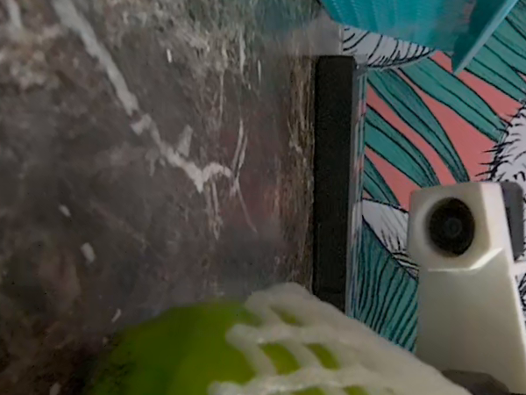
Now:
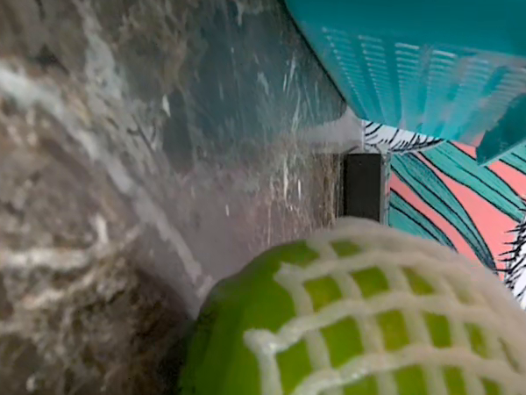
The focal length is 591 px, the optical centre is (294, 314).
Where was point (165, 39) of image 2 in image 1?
out of view
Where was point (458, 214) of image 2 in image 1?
[435, 133]
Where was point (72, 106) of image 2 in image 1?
out of view
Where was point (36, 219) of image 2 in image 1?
out of view
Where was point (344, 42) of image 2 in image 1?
out of view
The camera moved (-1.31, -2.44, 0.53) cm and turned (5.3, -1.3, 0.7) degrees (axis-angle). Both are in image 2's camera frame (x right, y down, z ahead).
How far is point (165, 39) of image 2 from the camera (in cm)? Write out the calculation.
Match in image 1: out of view, so can't triangulate
Estimated depth ~ 12.1 cm
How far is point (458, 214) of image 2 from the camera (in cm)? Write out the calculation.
Match in image 1: (435, 133)
Lens distortion: small, but non-square pixels can throw off triangulation
Estimated depth ~ 67.0 cm
